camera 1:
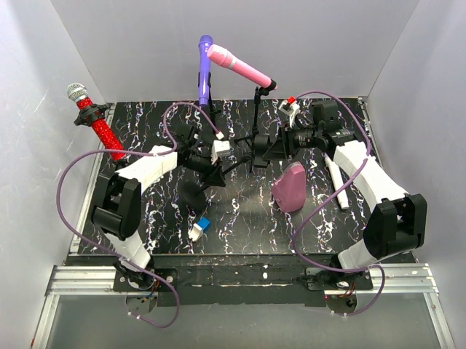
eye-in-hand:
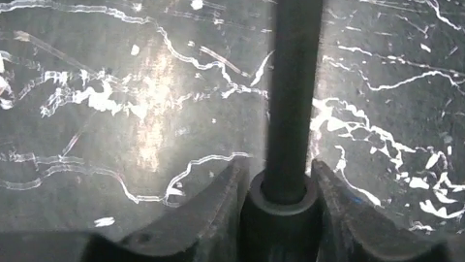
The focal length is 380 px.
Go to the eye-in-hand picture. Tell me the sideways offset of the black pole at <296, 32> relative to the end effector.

Right by 5 mm

